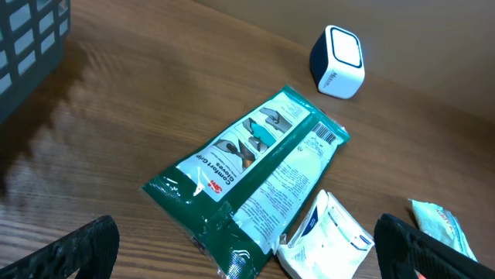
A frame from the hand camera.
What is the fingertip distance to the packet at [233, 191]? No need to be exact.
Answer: Distance is 7 inches.
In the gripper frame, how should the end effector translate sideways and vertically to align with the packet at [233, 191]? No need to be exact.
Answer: Move 1 inch to the left and 4 inches down.
